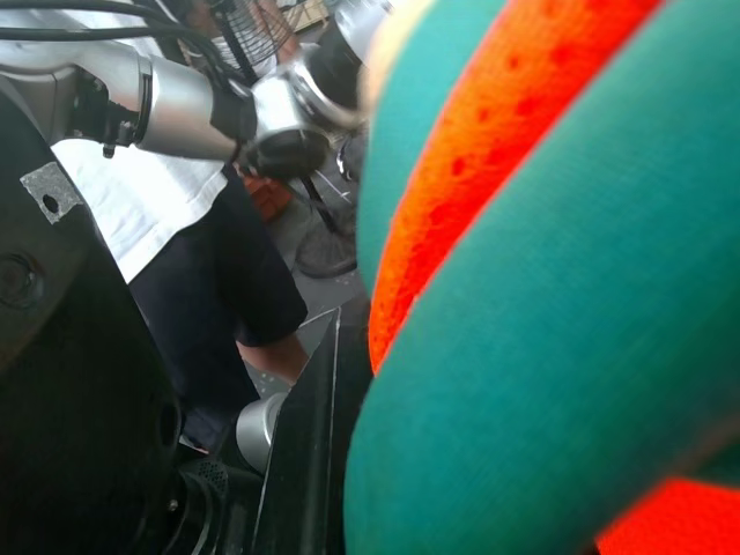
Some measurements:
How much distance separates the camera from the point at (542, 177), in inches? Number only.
1.9
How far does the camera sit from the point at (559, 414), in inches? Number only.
1.9
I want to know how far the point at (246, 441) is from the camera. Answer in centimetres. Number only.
40.2
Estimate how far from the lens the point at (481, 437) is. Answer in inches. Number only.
2.0
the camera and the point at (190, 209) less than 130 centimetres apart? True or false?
True
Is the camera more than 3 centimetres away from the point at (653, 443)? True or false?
True
